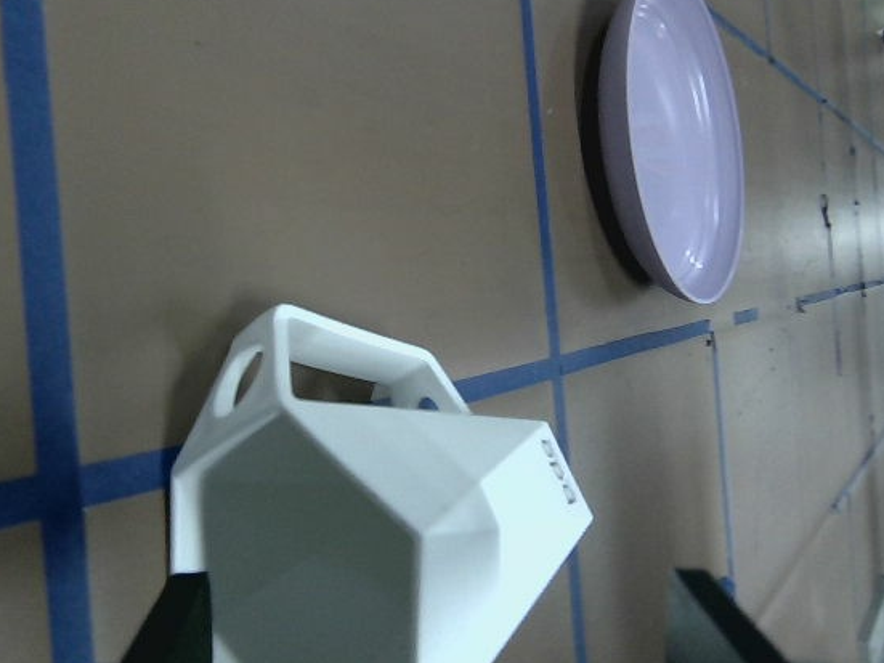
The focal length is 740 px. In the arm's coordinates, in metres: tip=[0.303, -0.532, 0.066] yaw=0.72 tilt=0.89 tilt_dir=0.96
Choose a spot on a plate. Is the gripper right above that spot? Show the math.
Plate: at (666, 105)
Where the gripper would land: (441, 579)
Error right in the image ≈ 0.325 m
Error up in the image ≈ 0.210 m
Image right, in the arm's axes = (cos(yaw), sin(yaw)) = (cos(0.72), sin(0.72)) = (0.752, 0.659)
Image up, in the arm's axes = (-sin(yaw), cos(yaw)) = (-0.659, 0.752)
Move = error right · image right + error up · image up = 0.325 · (0.752, 0.659) + 0.210 · (-0.659, 0.752) = (0.106, 0.372) m
Target = tip + move = (0.303, -0.532) + (0.106, 0.372) = (0.409, -0.160) m
Length of the move = √(0.106² + 0.372²) = 0.387 m
Lined up (within 0.02 m)? 0.387 ≥ 0.02, so no
